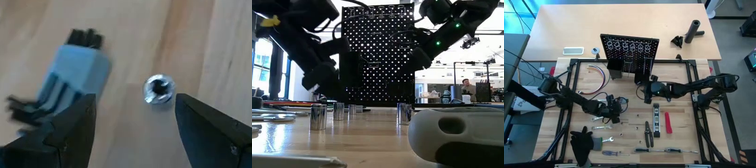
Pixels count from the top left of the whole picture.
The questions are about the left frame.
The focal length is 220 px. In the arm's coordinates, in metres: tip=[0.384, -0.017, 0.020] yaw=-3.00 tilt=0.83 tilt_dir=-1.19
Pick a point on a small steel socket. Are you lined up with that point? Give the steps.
Small steel socket: at (158, 89)
Spot straight below the gripper: (146, 115)
Gap right in the image ~ 0.009 m
Gap up in the image ~ 0.010 m
Image right, in the arm's axes = (cos(yaw), sin(yaw)) = (cos(-3.00), sin(-3.00)) = (-0.990, -0.141)
Image up, in the arm's axes = (-sin(yaw), cos(yaw)) = (0.141, -0.990)
Move = gap right * image right + gap up * image up = 0.009 * (-0.990, -0.141) + 0.010 * (0.141, -0.990) = (-0.007, -0.011) m
Target = tip + move = (0.384, -0.017) + (-0.007, -0.011) = (0.377, -0.028) m
Length of the move = sqrt((-0.007)**2 + (-0.011)**2) = 0.013 m
Lined up (within 0.02 m)? 0.013 < 0.02, so yes
